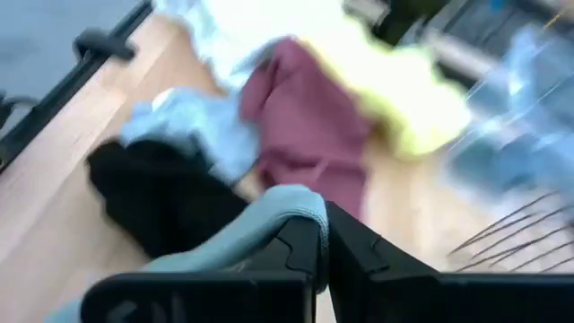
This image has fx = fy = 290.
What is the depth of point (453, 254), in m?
0.362
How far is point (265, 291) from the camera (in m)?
0.035
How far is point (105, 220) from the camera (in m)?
0.250
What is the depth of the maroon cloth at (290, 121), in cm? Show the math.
Physical span ≈ 19.7 cm
Endpoints: (250, 78), (361, 199)
Apparent span = √((361 − 250)² + (199 − 78)²) = 164 px
Depth = focal length × physical span / apparent span = 290 × 19.7 / 164 = 34.8 cm
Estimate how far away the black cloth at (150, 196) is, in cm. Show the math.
Physical span ≈ 8.3 cm
Endpoints: (121, 225), (197, 153)
Apparent span = √((197 − 121)² + (225 − 153)²) = 105 px
Depth = focal length × physical span / apparent span = 290 × 8.3 / 105 = 22.9 cm
